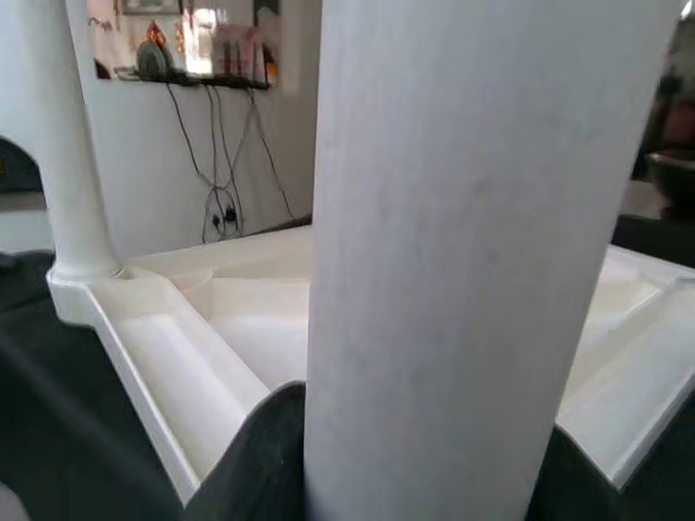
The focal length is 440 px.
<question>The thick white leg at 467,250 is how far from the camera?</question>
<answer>roughly 56 mm</answer>
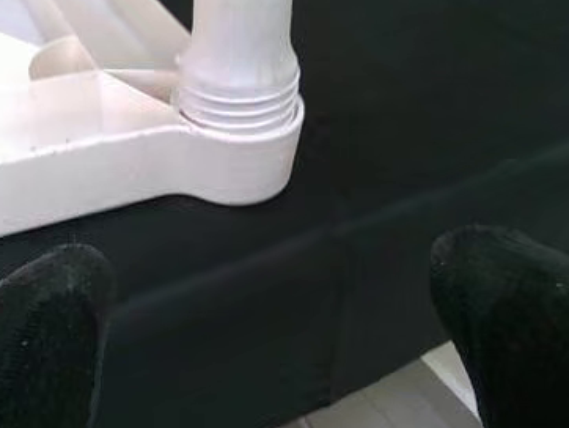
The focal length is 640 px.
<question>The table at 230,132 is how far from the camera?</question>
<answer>roughly 238 mm</answer>
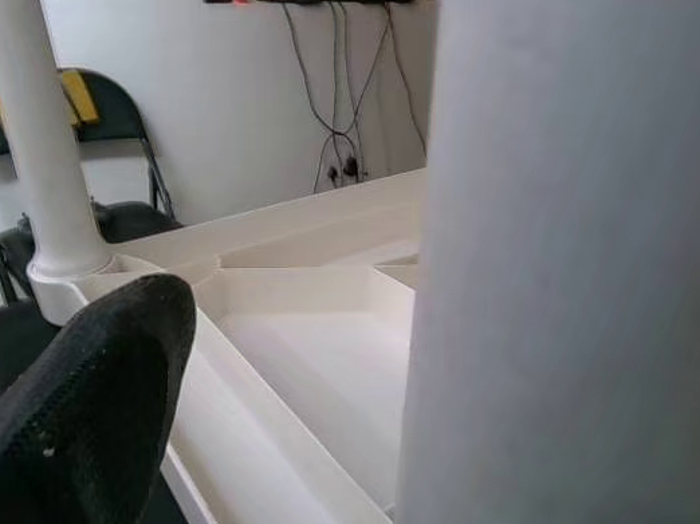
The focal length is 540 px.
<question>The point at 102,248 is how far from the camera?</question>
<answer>roughly 367 mm</answer>
